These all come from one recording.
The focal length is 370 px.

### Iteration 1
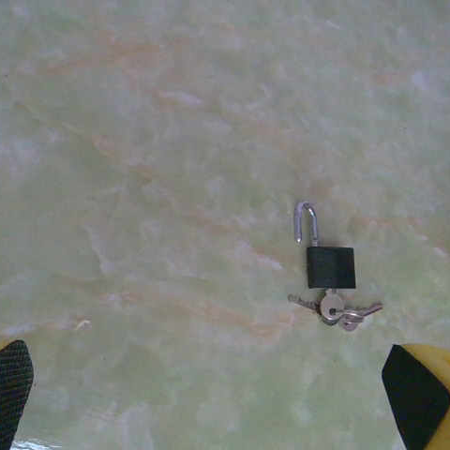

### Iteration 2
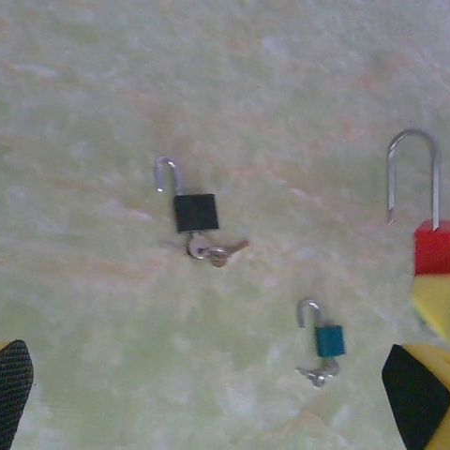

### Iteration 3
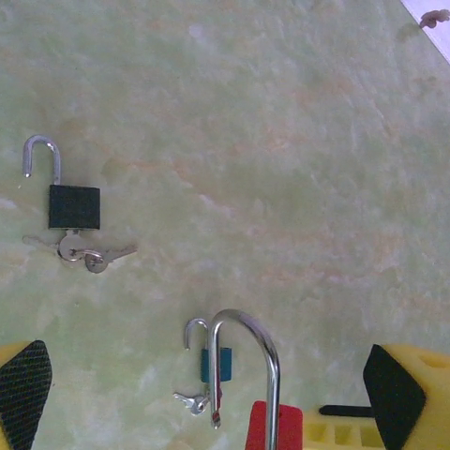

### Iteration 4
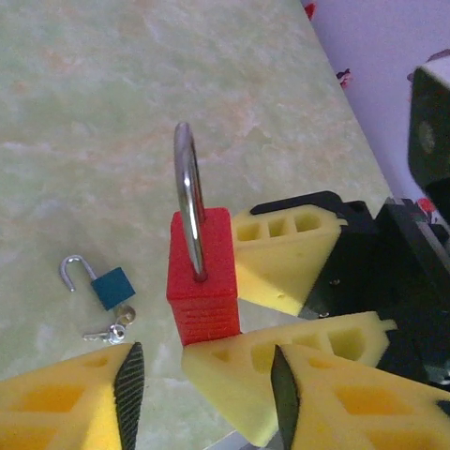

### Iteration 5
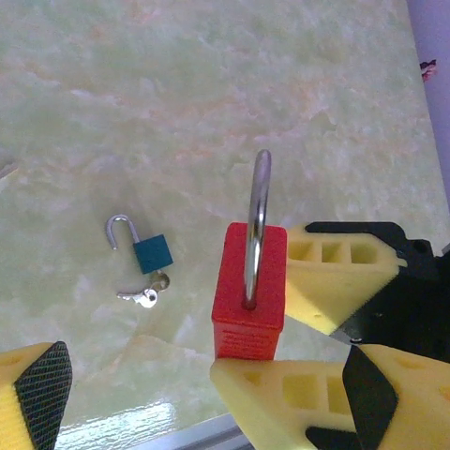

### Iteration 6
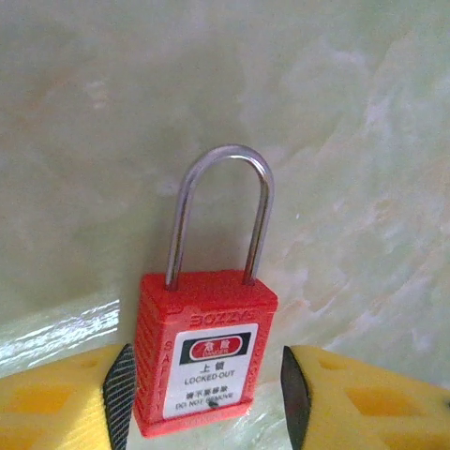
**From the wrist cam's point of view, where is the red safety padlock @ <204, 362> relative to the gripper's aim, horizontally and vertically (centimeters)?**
0.1cm to the left, 1.5cm down

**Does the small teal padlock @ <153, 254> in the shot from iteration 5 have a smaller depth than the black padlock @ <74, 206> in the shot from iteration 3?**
No

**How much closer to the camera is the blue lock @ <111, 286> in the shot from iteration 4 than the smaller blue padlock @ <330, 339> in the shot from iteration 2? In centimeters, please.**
4.1cm

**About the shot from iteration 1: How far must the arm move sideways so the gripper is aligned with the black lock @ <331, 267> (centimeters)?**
8.0cm to the right

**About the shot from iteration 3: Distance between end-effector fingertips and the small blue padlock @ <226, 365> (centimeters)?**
21.1cm

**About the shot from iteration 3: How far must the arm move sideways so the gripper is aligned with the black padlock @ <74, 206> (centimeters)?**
8.7cm to the left

